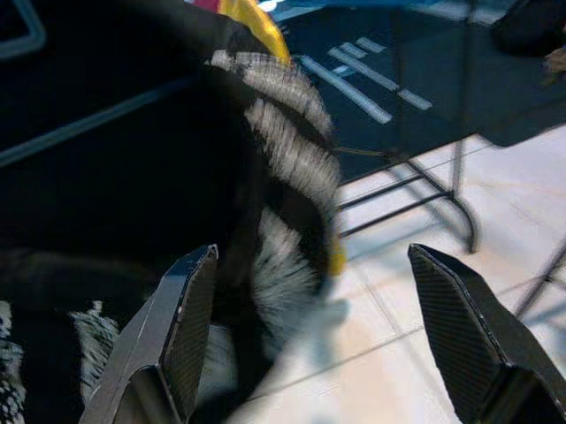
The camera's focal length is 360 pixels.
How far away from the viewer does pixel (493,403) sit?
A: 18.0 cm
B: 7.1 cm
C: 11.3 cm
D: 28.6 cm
B
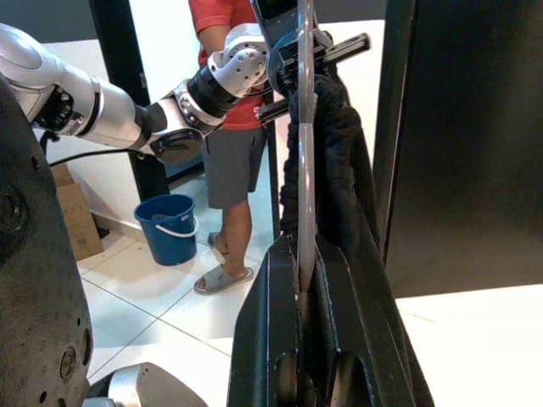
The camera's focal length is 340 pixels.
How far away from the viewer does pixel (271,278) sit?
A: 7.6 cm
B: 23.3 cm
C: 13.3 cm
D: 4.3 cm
A
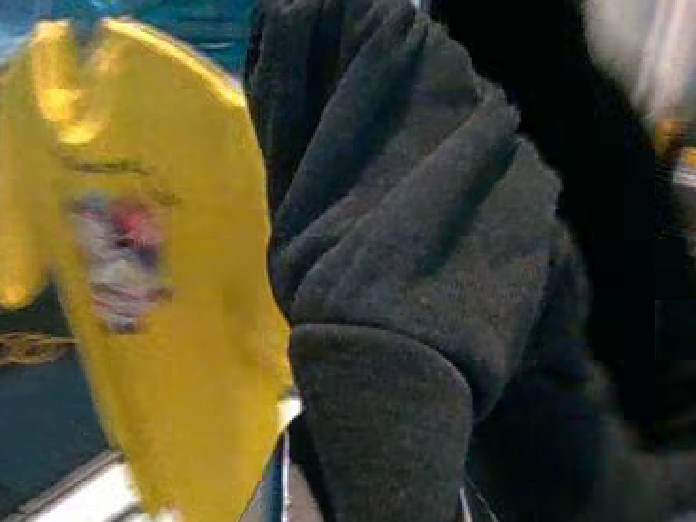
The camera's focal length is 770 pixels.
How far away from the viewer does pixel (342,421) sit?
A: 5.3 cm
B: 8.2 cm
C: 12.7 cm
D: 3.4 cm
B
